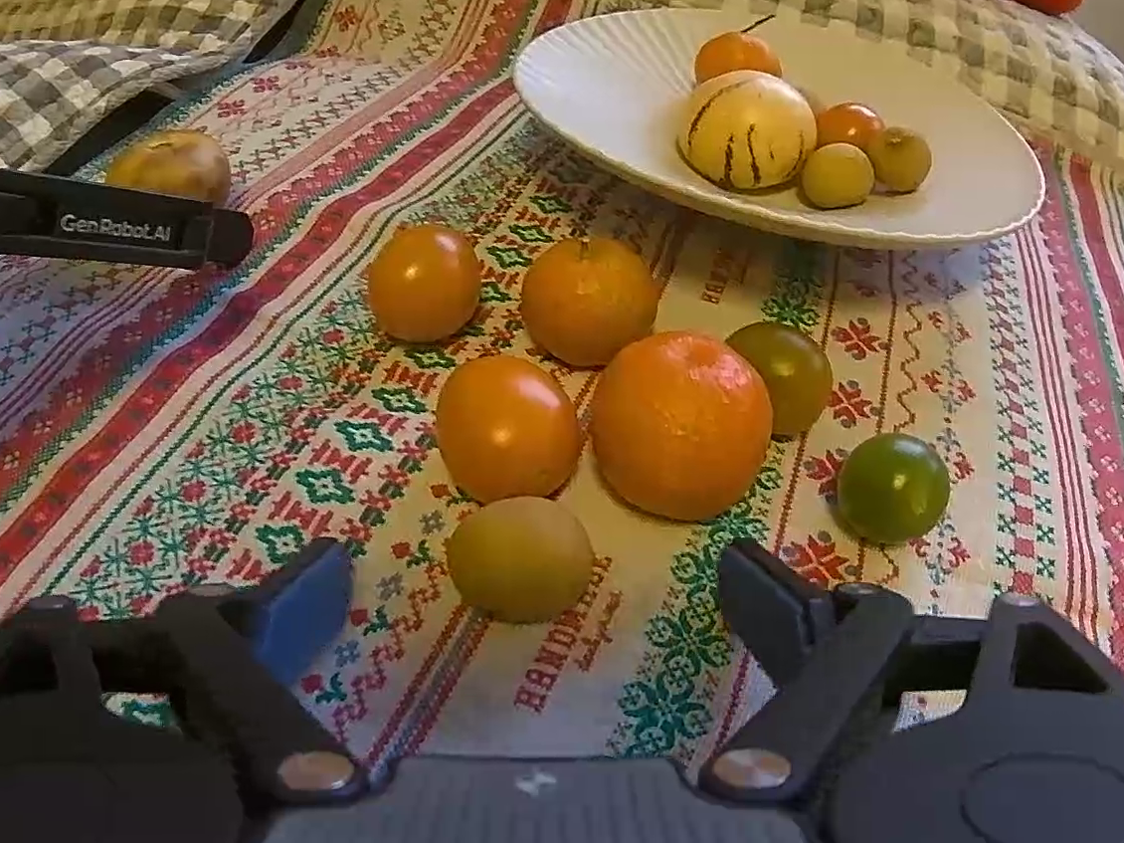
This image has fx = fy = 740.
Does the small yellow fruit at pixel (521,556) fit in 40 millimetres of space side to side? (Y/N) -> Y
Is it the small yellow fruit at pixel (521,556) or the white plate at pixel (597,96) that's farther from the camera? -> the white plate
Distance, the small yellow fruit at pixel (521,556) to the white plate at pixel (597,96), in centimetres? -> 21.1 centimetres
